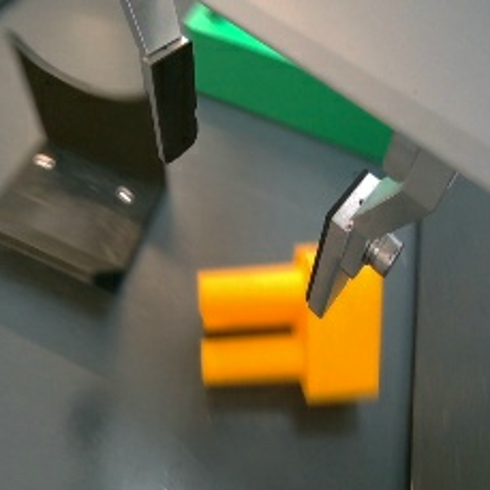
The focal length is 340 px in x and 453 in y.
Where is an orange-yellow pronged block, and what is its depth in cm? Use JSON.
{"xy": [334, 358], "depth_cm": 18.5}
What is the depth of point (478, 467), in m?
0.169
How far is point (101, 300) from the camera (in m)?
0.234
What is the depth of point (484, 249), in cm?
22.4
